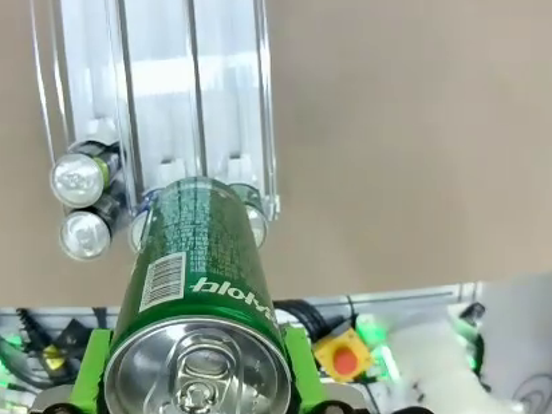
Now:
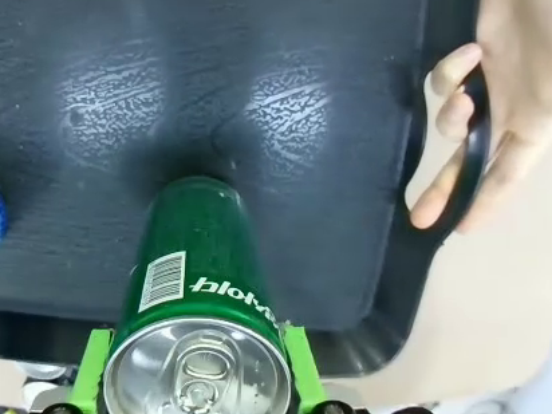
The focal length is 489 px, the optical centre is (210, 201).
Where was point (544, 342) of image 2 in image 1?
out of view
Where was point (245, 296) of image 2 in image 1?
on the gripper
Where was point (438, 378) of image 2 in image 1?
[471, 252]
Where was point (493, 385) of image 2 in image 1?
[529, 265]
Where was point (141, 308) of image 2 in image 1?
on the gripper
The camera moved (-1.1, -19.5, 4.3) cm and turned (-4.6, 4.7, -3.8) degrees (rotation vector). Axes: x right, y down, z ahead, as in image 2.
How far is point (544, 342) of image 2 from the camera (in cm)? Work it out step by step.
Same point in image 1: out of view, so can't triangulate
Depth: about 56.8 cm
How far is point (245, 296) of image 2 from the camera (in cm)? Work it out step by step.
Same point in image 1: it moves with the camera, so can't triangulate
Depth: about 13.0 cm
